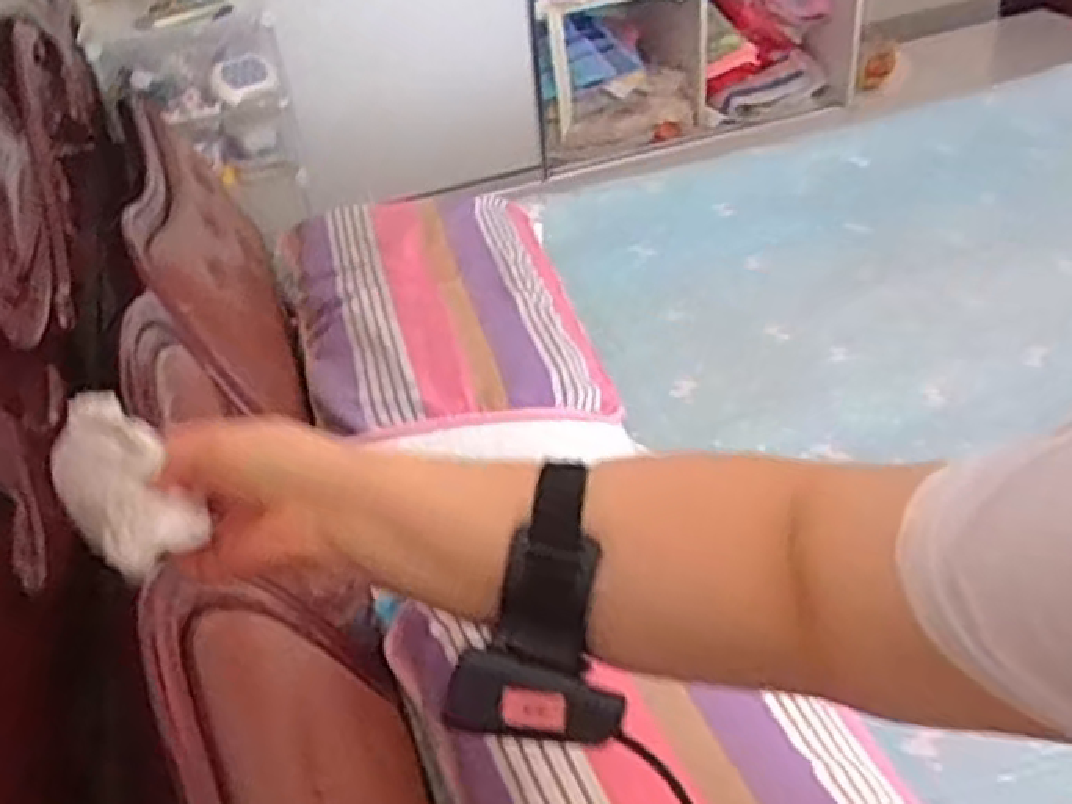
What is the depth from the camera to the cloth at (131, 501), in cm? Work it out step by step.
Edge pixels: (78, 395), (179, 556)
Actual size parallel to the image plane: about 9.0 cm
Size in the image = sqrt((179 - 78)^2 + (556 - 395)^2) = 190 px
Focal length: about 1030 px
Distance = focal length * actual size / size in the image = 1030 * 9.0 / 190 = 48.8 cm
